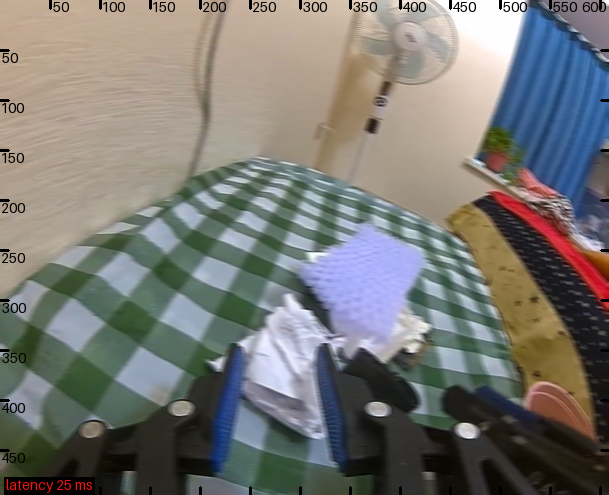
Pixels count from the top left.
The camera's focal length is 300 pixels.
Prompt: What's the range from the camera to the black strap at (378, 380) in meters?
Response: 0.175 m

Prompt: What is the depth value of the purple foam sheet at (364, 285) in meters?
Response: 0.244 m

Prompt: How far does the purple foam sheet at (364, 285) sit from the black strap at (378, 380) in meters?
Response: 0.087 m

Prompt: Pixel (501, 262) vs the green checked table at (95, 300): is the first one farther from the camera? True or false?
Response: true

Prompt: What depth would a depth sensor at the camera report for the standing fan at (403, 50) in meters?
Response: 0.989 m

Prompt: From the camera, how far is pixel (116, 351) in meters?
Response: 0.148 m

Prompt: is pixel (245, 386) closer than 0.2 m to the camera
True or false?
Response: true

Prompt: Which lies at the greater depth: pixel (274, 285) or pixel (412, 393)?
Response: pixel (274, 285)

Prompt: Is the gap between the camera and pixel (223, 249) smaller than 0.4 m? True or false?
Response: true

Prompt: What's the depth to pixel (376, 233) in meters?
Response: 0.320 m

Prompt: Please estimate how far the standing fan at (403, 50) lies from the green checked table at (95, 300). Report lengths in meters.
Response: 1.300 m

